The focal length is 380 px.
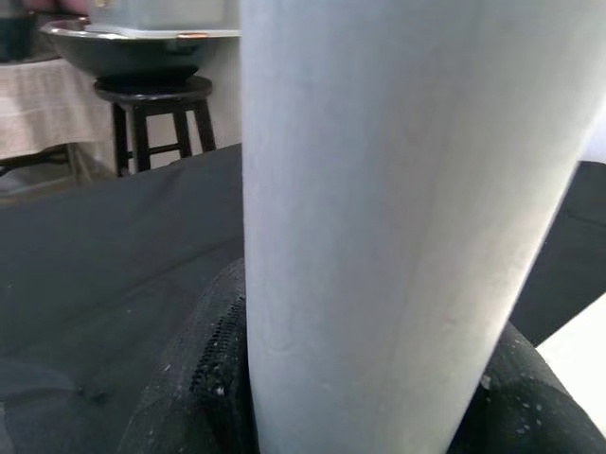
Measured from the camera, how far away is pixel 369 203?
5.5 centimetres

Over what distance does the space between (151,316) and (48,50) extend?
86.0 cm

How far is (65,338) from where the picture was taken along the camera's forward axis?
0.223 meters

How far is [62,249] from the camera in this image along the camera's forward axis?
294 mm

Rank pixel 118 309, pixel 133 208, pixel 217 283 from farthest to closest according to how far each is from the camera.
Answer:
pixel 133 208
pixel 118 309
pixel 217 283

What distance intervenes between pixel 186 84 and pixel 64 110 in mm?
291

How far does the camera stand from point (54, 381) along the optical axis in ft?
0.655

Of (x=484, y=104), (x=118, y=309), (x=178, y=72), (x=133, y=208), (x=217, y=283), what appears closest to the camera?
(x=484, y=104)

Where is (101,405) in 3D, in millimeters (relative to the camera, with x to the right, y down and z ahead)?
(-100, 90, 191)

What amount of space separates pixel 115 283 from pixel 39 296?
46 mm

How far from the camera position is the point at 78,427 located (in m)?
0.181

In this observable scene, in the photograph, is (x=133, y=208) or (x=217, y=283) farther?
(x=133, y=208)

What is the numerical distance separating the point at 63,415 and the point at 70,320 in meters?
0.065

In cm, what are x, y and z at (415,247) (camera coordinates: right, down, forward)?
(1.6, 0.3, 5.6)

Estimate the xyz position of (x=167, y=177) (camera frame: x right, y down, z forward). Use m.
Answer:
(-0.143, -0.049, 0.404)

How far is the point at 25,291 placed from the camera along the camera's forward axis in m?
0.253

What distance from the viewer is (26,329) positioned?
0.226m

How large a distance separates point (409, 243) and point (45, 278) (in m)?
0.287

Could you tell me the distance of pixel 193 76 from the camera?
854 mm

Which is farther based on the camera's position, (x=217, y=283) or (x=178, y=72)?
(x=178, y=72)

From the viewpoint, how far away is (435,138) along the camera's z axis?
0.049m

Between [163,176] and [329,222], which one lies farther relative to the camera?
[163,176]

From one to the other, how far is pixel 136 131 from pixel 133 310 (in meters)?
0.649
